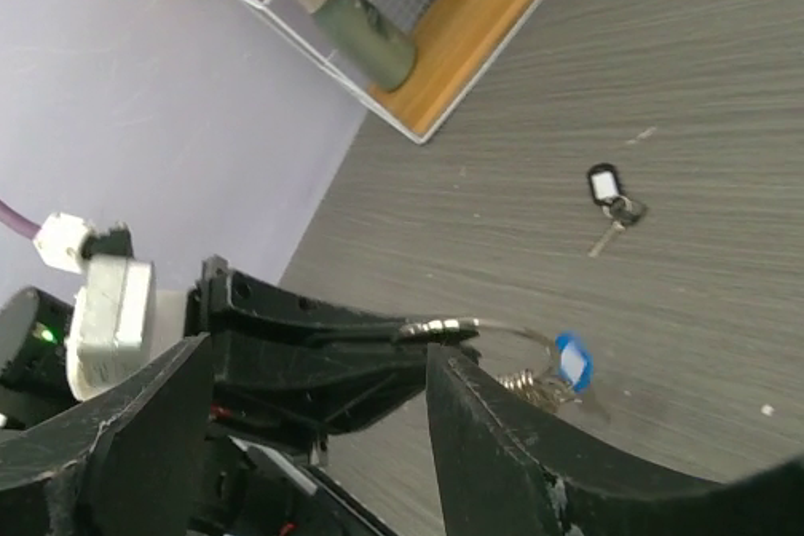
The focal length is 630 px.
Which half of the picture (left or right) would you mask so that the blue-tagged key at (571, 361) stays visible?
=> Left.
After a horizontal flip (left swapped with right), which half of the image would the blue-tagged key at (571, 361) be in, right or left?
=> Left.
